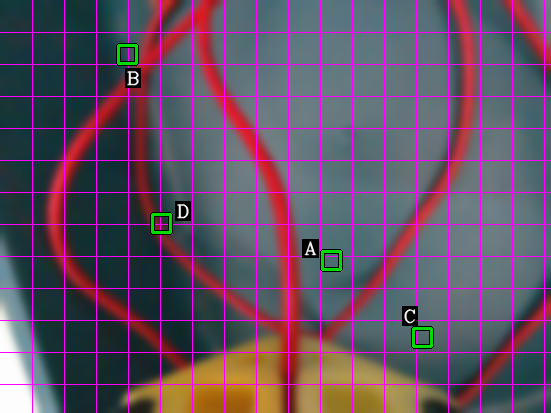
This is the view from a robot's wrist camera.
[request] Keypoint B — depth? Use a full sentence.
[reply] Keypoint B sits 14.1 centimetres from the camera.
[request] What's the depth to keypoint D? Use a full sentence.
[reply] The range from the camera to keypoint D is 14.4 centimetres.
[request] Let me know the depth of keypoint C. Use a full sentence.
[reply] Measured from the camera, keypoint C is 13.7 centimetres away.
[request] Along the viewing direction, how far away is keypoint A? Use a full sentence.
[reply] Judging by eye, keypoint A is 14.0 centimetres from the camera.
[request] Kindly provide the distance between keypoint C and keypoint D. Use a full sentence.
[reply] From keypoint C to keypoint D it is 9.9 centimetres.
